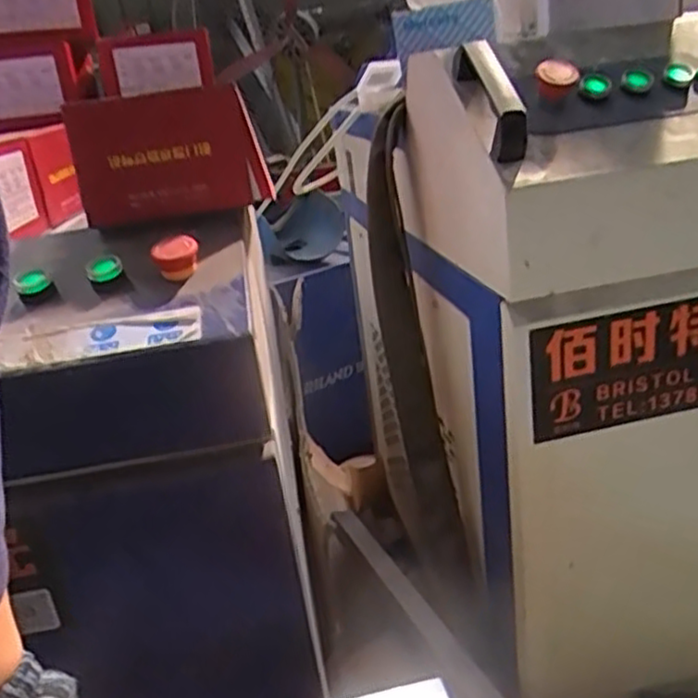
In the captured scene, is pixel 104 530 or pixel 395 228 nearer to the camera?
pixel 104 530

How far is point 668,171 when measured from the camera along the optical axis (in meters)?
0.62

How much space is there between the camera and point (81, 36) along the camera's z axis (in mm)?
962

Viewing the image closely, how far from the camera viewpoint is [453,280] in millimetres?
772

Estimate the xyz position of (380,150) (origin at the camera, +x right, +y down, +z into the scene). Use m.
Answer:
(0.036, -0.232, 0.834)

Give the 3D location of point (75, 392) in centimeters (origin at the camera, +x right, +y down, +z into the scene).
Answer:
(-20.1, 3.2, 52.7)

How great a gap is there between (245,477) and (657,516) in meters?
0.45

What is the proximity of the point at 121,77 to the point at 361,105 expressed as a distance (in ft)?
1.08

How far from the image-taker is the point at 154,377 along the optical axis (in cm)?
53.5

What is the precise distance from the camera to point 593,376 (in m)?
0.66

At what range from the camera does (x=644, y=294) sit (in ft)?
2.14

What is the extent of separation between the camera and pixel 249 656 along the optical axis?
59.7 cm

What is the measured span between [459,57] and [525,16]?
290 millimetres

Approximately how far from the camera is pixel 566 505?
28.24 inches

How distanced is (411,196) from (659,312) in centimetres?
33.2

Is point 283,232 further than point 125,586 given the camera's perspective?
Yes

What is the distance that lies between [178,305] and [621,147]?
1.317ft

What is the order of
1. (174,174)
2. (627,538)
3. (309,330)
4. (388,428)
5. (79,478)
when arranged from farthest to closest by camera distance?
(309,330) → (388,428) → (627,538) → (174,174) → (79,478)

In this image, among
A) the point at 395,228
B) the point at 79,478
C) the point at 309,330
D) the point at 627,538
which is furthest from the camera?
the point at 309,330

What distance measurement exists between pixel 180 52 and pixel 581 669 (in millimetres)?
909

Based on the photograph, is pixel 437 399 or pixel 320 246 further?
pixel 320 246

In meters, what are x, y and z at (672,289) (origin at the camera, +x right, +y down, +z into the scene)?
(0.295, -0.054, 0.653)

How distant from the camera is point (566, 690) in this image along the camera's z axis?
774 millimetres
